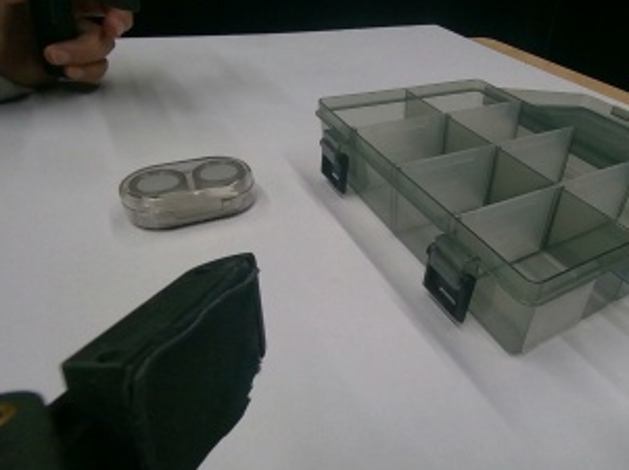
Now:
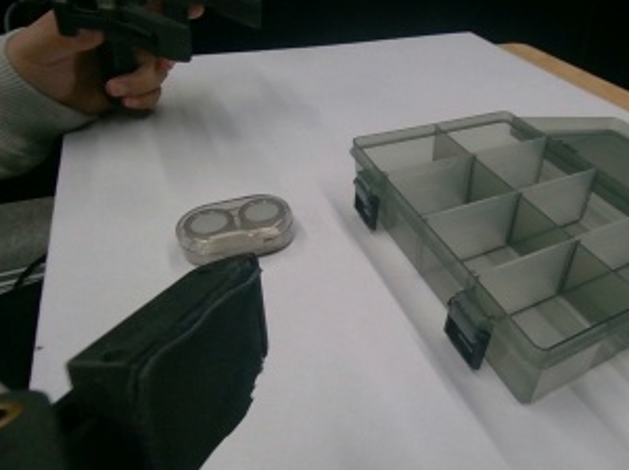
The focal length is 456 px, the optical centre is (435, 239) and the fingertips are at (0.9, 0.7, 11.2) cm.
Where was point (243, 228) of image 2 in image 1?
[197, 188]
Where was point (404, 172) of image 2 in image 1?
[375, 128]
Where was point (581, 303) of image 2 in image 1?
[567, 257]
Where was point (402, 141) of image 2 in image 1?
[372, 105]
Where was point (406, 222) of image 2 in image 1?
[378, 176]
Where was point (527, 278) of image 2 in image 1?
[511, 227]
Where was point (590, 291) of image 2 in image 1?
[574, 246]
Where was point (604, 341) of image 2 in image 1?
[598, 281]
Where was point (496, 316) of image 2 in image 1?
[481, 256]
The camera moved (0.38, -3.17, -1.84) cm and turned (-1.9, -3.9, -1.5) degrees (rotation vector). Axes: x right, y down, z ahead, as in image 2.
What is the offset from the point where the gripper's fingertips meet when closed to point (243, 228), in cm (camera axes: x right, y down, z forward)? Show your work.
Same point in image 1: (197, 188)
Lens distortion: small
Corrected for the turn = (197, 188) rotated by (1.9, 3.9, 1.5) degrees = (236, 169)
Parallax in y = 169 - 228 = -59 px
Pixels from centre = 169 - 239 = -70 px
Depth = (focal length × move down - pixels from centre × move ahead) / parallax = (456 × (-3.17) - (-70) × (-1.84)) / (-59) = (-1445.52 - 128.8) / (-59) = -1574.32 / (-59) = 26.7 cm
Right of the camera = (x - centre x) × depth / focal length = (243 - 435) × 26.7 / 456 = -11.2 cm
Down from the camera = (y - centre y) × depth / focal length = (228 - 239) × 26.7 / 456 = -0.6 cm
Offset = (right, down, depth) - fingertips = (-11.2, -0.6, 26.7) - (0.9, 0.7, 11.2) = (-12.1, -1.3, 15.5) cm
Between the fingers? no
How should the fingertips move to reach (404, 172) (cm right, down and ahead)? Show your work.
Same point in image 1: (375, 128)
Lens distortion: small
Corrected for the turn = (375, 128) rotated by (1.9, 3.9, 1.5) degrees = (409, 111)
Parallax in y = 111 - 172 = -61 px
Pixels from centre = 111 - 239 = -128 px
Depth = (focal length × move down - pixels from centre × move ahead) / parallax = (456 × (-3.17) - (-128) × (-1.84)) / (-61) = (-1445.52 - 235.52) / (-61) = -1681.04 / (-61) = 27.6 cm
Right of the camera = (x - centre x) × depth / focal length = (404 - 435) × 27.6 / 456 = -1.9 cm
Down from the camera = (y - centre y) × depth / focal length = (172 - 239) × 27.6 / 456 = -4.1 cm
Offset = (right, down, depth) - fingertips = (-1.9, -4.1, 27.6) - (0.9, 0.7, 11.2) = (-2.8, -4.8, 16.4) cm
Between the fingers? no
